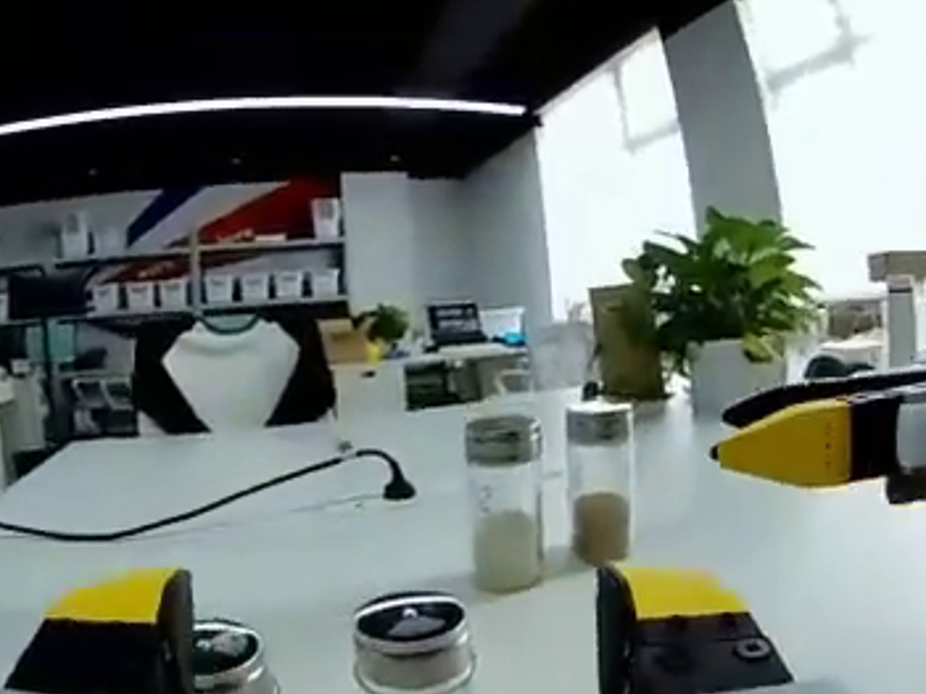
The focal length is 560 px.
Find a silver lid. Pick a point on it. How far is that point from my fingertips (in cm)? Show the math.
Where the fingertips would meet: pixel (388, 544), depth ≈ 12.4 cm
Silver lid: pixel (502, 439), depth ≈ 36.4 cm
Forward = object depth - fingertip depth = 36.4 - 12.4 = 24.0 cm
Right of the fingertips ≈ 7.2 cm
Down from the fingertips ≈ 2.3 cm
Distance = √(forward² + right² + down²) = √(24.0² + 7.2² + 2.3²) = 25.2 cm
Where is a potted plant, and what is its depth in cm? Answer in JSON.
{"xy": [726, 296], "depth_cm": 82.1}
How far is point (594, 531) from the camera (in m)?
0.389
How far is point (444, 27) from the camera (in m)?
3.107
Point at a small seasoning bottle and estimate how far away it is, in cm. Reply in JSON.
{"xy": [597, 426], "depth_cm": 38.7}
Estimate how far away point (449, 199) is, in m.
5.583
